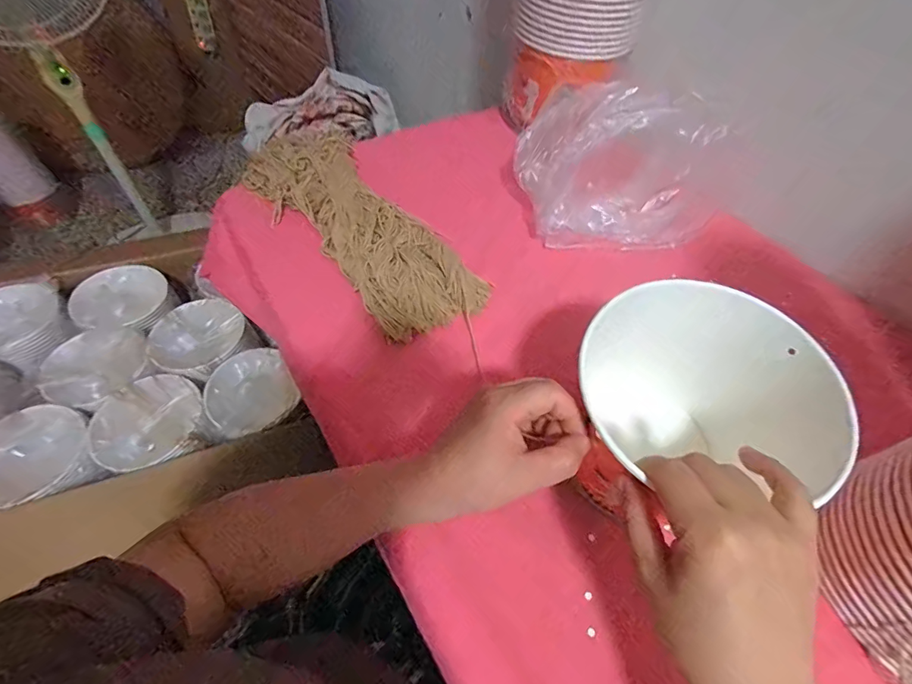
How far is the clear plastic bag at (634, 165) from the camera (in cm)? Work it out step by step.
Edge pixels: (513, 162), (729, 162)
Real span ~ 25.9 cm
Span in the image = 729 - 513 = 216 px
Focal length ~ 430 px
Depth = focal length * real span / span in the image = 430 * 25.9 / 216 = 51.6 cm
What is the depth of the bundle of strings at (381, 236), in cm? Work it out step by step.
Edge pixels: (272, 139), (447, 324)
Real span ~ 30.8 cm
Span in the image = sqrt((447 - 272)**2 + (324 - 139)**2) = 255 px
Depth = focal length * real span / span in the image = 430 * 30.8 / 255 = 51.9 cm
